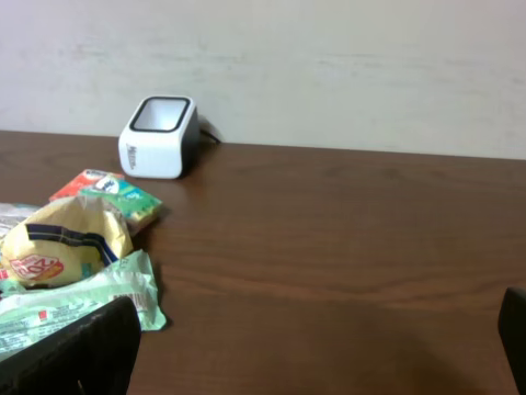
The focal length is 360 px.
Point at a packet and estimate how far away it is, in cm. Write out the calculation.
Location: (69, 240)
Endpoints: (40, 210), (81, 278)
Apparent size = sqrt((81 - 40)**2 + (278 - 210)**2) = 79 px
Physical size ~ 6.6 cm
Distance = focal length * physical size / apparent size = 360 * 6.6 / 79 = 30.1 cm
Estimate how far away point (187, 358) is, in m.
0.263
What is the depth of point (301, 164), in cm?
55.3
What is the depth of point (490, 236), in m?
0.403
